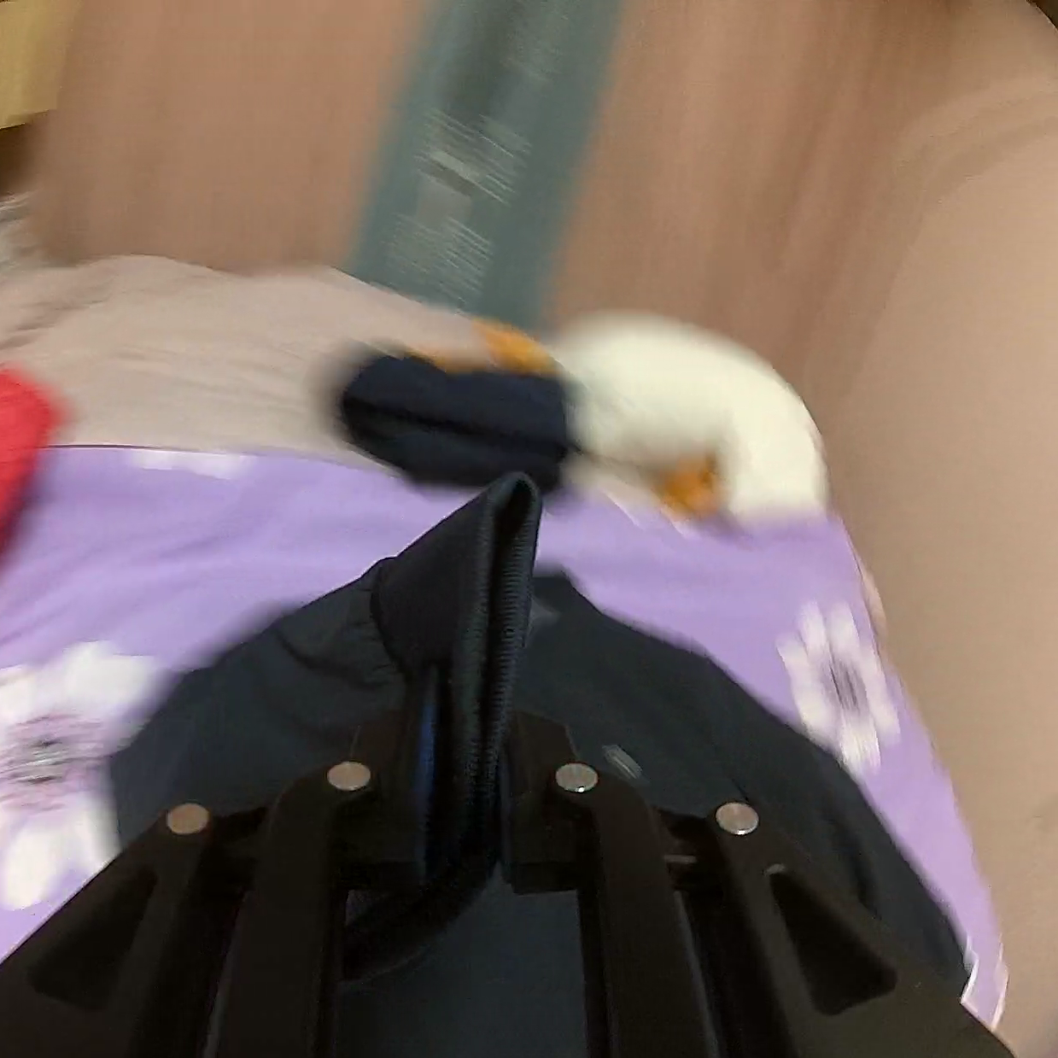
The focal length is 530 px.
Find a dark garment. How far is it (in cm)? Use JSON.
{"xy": [456, 429], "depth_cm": 56.2}
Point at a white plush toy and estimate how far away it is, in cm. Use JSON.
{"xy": [664, 394], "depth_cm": 66.0}
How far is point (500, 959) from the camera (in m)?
0.19
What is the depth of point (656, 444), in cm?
68.7
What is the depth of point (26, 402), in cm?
45.0
